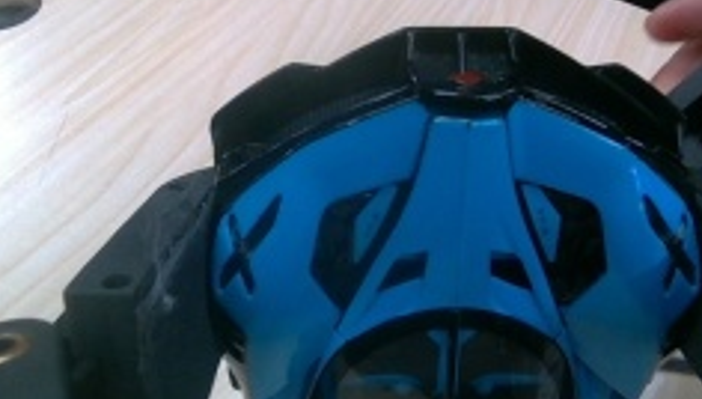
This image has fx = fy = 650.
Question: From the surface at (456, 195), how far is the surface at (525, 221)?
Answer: ~0.8 centimeters

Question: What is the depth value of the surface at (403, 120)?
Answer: ~7.2 centimeters

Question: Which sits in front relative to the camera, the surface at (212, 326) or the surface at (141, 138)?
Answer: the surface at (212, 326)

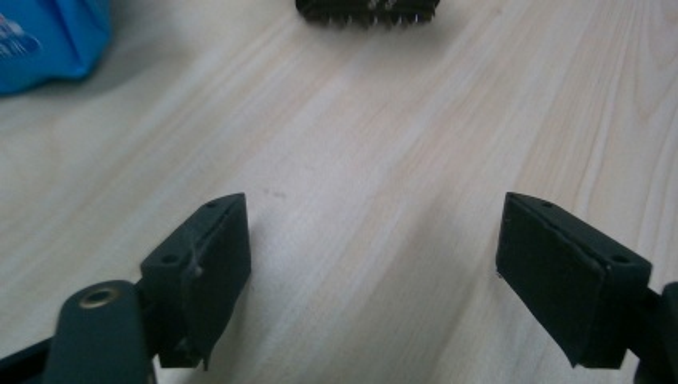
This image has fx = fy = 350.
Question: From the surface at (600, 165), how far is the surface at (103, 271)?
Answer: ~18.0 centimeters

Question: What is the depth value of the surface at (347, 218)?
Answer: ~11.5 centimeters

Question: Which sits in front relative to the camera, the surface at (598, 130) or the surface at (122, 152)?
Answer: the surface at (122, 152)

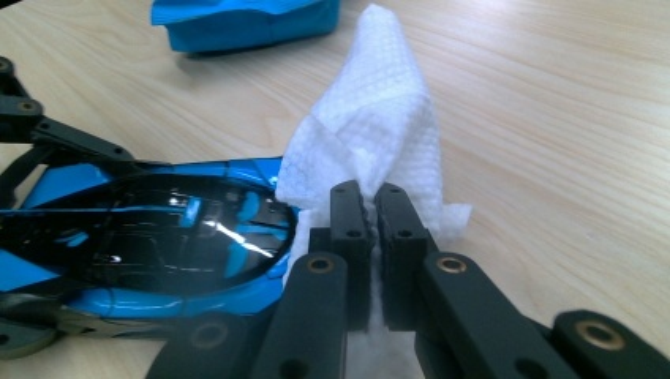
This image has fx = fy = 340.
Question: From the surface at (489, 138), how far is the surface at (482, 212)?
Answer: ~4.3 centimeters

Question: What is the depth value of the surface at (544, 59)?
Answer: ~19.0 centimeters

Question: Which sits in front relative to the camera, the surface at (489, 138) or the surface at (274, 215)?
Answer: the surface at (274, 215)

